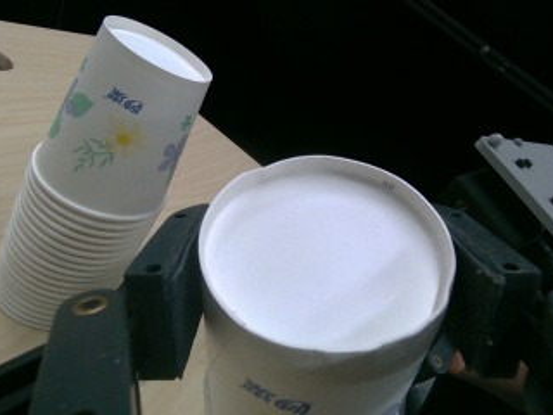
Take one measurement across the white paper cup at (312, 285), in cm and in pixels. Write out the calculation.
True size ≈ 4.9 cm
Endpoints: (206, 285), (451, 285)
Apparent size = 451 - 206 = 245 px
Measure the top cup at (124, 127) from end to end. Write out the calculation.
True size ≈ 9.6 cm
Endpoints: (84, 208), (169, 38)
Apparent size = √((169 - 84)² + (208 - 38)²) = 190 px
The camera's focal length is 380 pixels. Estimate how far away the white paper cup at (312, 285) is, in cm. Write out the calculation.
Depth = focal length · true size / apparent size = 380 · 4.9 / 245 = 7.6 cm
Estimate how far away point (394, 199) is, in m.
0.09
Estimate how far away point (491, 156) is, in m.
0.15
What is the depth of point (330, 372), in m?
0.07
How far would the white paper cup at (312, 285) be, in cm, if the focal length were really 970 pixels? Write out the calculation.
Depth = focal length · true size / apparent size = 970 · 4.9 / 245 = 19.4 cm
